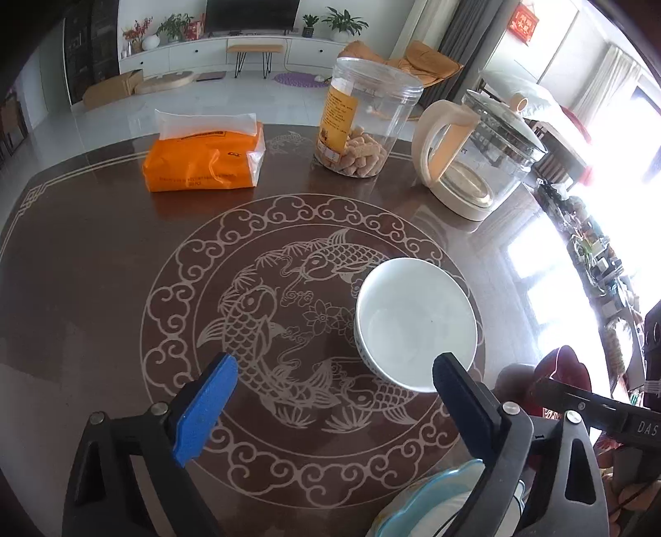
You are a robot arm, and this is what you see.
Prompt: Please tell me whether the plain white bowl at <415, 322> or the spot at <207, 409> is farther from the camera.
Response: plain white bowl at <415, 322>

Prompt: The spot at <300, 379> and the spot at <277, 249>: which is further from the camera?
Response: spot at <277, 249>

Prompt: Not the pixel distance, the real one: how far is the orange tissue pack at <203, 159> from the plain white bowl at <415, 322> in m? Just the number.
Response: 0.277

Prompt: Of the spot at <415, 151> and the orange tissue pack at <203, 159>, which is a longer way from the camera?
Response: spot at <415, 151>

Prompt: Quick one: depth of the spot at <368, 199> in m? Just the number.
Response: 0.312

